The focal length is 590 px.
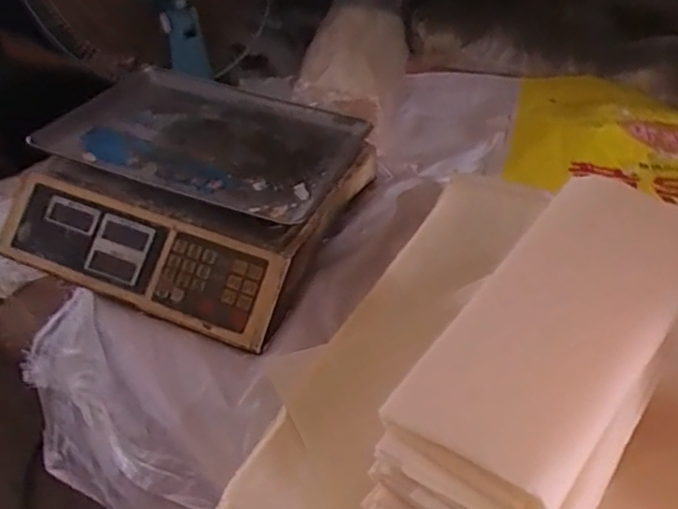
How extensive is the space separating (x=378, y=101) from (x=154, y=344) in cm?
42.4

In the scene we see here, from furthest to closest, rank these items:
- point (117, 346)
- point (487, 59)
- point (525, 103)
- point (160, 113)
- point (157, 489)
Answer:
point (487, 59)
point (525, 103)
point (160, 113)
point (117, 346)
point (157, 489)

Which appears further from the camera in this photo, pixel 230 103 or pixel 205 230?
pixel 230 103

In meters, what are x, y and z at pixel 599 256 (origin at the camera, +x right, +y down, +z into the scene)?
(0.172, 0.001, 0.385)

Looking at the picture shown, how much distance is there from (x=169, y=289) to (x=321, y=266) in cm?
16.5

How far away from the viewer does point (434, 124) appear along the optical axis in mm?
926

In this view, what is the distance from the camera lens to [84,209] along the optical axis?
0.653 metres

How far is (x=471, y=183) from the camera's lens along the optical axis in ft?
2.453

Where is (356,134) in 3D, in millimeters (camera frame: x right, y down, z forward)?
(21, -149, 729)

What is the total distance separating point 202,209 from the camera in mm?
611

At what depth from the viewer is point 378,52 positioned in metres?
0.753

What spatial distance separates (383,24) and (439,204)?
0.871 feet

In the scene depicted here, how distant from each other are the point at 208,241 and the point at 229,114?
227 mm

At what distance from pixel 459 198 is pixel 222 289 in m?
0.308

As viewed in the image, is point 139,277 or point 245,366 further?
point 139,277

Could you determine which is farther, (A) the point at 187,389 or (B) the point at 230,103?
(B) the point at 230,103

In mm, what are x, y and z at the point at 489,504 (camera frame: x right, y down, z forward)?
(76, 127, 296)

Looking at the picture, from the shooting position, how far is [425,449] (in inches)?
12.46

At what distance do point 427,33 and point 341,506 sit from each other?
1018mm

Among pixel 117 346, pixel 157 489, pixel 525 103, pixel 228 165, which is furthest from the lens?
pixel 525 103

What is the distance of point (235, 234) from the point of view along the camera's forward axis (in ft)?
1.978

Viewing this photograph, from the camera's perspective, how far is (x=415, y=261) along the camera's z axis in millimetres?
622

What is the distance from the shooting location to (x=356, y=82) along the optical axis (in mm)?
771
